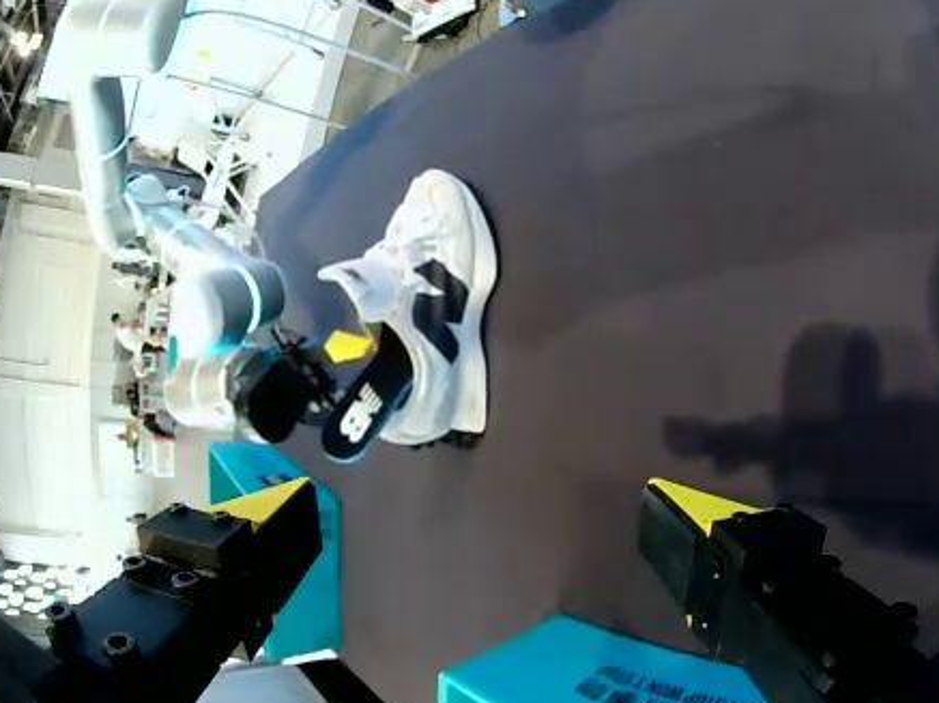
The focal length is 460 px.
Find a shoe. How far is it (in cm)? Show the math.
Location: (422, 282)
Edges: (391, 217), (475, 434)
Size in pixels = √((475 - 391)² + (434 - 217)²) = 233 px
Actual size ≈ 23.2 cm
Depth = focal length × actual size / size in pixels = 460 × 23.2 / 233 = 45.8 cm
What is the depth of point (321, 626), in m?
0.588
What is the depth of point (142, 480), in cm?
507.5
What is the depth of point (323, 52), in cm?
285.4
